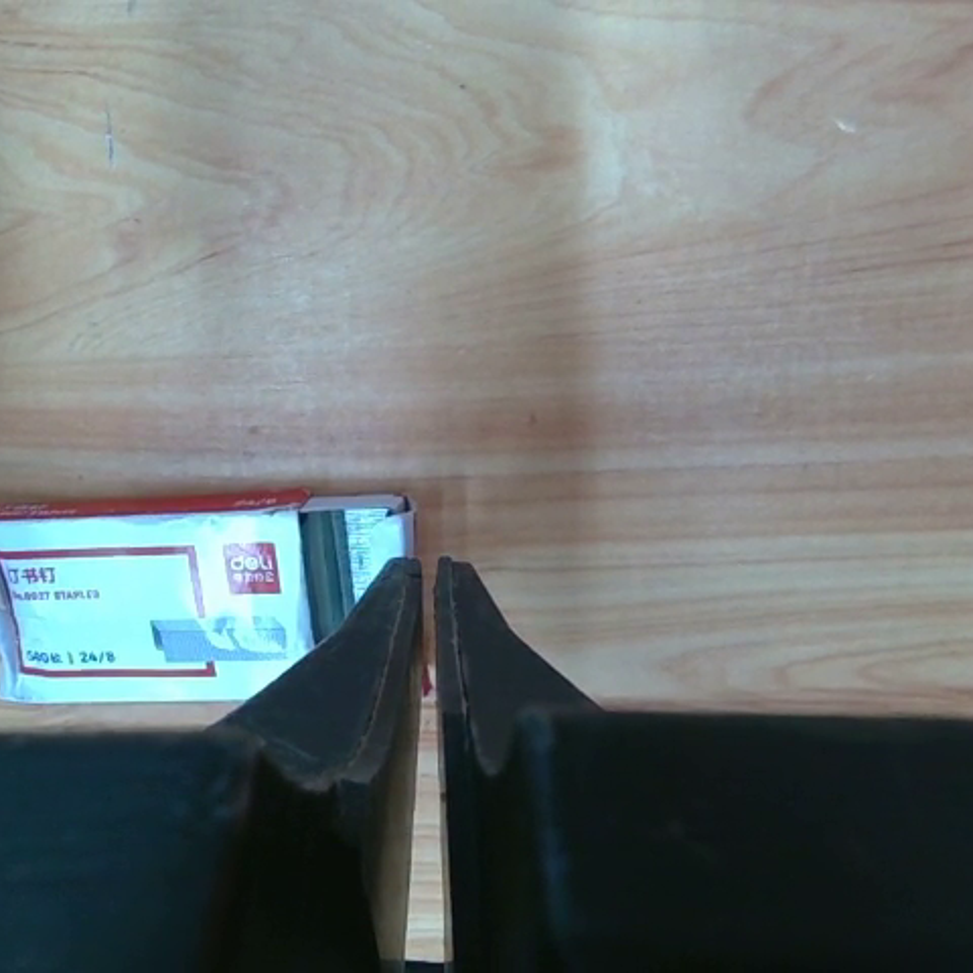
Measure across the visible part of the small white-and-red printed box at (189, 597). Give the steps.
Actual size: about 4.0 cm
Endpoints: (185, 496), (194, 701)
Size in the image = sqrt((194 - 185)^2 + (701 - 496)^2) = 205 px
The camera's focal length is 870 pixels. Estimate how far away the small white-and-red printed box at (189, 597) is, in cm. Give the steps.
Depth = focal length * actual size / size in the image = 870 * 4.0 / 205 = 17.0 cm
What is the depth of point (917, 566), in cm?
15.5
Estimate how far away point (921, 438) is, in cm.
14.8
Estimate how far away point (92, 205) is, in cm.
15.4
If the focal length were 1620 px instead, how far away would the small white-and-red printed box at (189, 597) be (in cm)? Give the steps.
Depth = focal length * actual size / size in the image = 1620 * 4.0 / 205 = 31.6 cm
